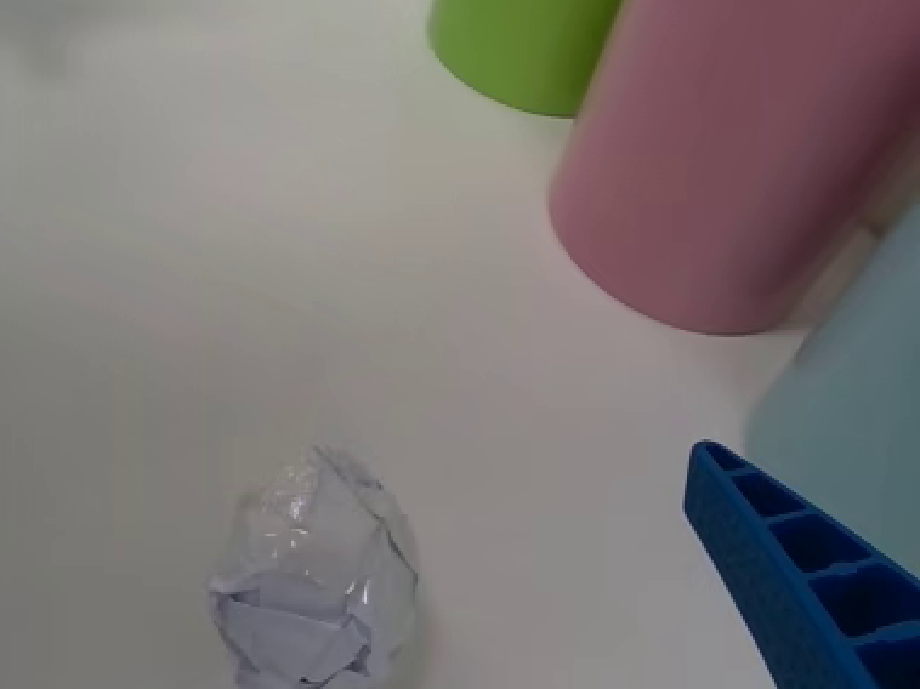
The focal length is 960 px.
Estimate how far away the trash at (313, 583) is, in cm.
31.8
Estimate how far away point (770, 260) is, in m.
0.447
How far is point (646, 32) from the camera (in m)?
0.430
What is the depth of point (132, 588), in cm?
35.0
